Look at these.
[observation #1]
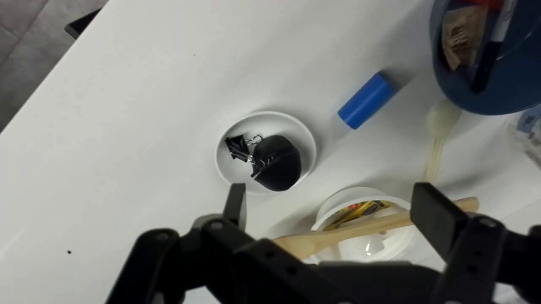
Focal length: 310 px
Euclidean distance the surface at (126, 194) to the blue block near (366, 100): 0.321 meters
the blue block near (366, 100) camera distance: 0.326 meters
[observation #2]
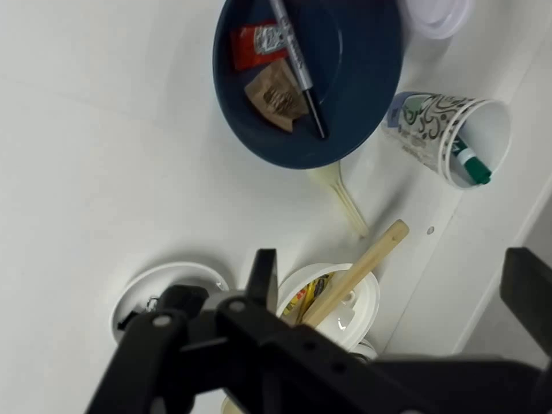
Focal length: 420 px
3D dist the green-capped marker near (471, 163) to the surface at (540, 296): 0.284 meters
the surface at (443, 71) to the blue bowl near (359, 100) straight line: 0.153 meters
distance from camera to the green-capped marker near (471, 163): 0.383 meters
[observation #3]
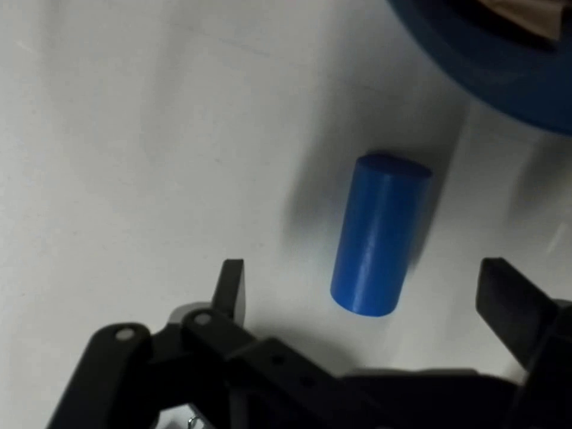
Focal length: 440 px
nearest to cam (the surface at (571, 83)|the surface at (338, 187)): the surface at (571, 83)
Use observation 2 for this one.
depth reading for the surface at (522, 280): 0.139 meters
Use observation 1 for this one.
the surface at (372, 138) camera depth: 0.389 meters
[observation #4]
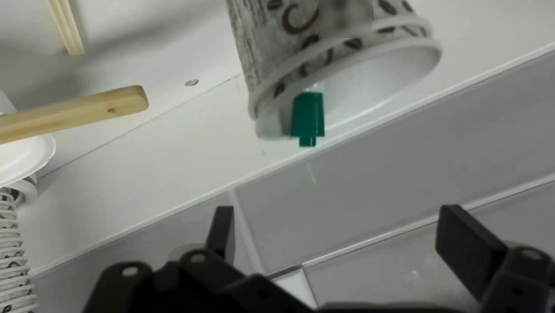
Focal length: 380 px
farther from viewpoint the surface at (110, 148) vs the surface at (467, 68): the surface at (110, 148)
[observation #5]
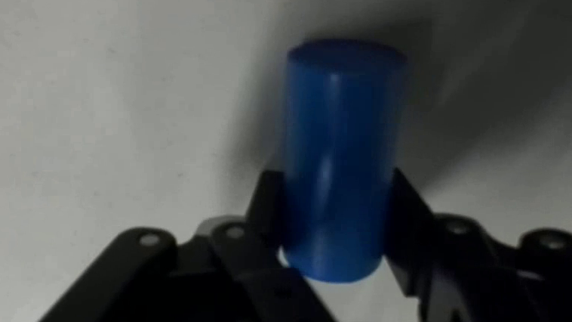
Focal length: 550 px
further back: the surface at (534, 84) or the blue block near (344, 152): the surface at (534, 84)
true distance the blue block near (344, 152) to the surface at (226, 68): 0.037 meters
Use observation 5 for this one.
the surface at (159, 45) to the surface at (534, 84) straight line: 0.108 meters
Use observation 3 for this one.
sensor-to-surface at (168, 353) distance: 0.111 meters
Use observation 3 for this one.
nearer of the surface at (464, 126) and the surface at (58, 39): the surface at (58, 39)
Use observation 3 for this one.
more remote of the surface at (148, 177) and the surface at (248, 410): the surface at (148, 177)
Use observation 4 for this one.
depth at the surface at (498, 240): 0.129 meters
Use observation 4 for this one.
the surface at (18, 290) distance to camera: 0.337 meters
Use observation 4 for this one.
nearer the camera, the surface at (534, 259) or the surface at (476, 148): the surface at (534, 259)
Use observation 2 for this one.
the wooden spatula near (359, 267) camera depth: 0.476 meters
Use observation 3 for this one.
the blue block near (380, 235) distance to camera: 0.162 meters
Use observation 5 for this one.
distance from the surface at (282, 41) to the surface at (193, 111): 0.030 meters
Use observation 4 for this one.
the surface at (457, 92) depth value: 0.353 meters
